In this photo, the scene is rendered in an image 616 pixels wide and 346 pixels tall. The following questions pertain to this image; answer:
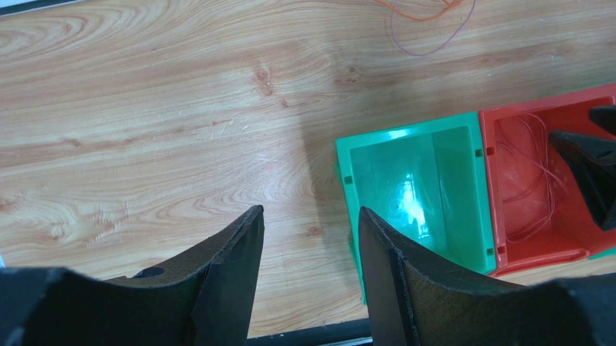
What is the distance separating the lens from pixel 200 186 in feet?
1.108

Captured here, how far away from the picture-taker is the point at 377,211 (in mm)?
346

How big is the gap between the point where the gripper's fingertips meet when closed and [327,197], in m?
0.195

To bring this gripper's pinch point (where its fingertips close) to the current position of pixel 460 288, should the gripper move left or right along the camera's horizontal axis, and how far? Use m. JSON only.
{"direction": "right", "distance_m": 0.029}

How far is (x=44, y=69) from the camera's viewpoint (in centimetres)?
31.5

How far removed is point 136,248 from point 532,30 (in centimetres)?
48.5

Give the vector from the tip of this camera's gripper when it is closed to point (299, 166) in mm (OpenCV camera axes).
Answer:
(-14, -30, 188)

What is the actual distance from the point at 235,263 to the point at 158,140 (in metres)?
0.281

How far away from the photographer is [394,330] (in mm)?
84

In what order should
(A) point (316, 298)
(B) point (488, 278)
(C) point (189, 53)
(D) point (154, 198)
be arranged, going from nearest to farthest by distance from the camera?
(B) point (488, 278) → (C) point (189, 53) → (D) point (154, 198) → (A) point (316, 298)

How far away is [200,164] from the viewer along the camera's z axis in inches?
13.15

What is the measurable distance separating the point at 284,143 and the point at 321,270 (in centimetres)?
14.9

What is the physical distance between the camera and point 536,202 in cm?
34.7

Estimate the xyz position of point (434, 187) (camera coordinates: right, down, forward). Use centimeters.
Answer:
(13.4, 1.3, 34.3)

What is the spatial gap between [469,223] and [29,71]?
1.512 feet

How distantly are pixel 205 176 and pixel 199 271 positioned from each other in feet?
0.915

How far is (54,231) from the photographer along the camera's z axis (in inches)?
13.40

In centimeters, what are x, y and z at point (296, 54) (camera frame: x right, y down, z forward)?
(-1.6, -12.5, 32.0)

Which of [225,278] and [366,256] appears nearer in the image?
[225,278]

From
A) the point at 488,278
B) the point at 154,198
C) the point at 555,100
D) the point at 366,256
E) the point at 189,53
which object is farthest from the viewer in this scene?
the point at 154,198

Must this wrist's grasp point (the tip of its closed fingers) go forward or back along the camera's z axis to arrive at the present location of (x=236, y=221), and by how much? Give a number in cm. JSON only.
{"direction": "back", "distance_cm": 2.8}

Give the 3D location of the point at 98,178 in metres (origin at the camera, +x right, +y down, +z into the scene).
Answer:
(-0.230, 0.002, 0.333)

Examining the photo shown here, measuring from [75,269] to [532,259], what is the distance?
0.487m

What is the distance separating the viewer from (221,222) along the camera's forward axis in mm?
344

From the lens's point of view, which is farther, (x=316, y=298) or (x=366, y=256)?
(x=316, y=298)

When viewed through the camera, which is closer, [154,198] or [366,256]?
[366,256]

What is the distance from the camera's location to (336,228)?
34.9 cm
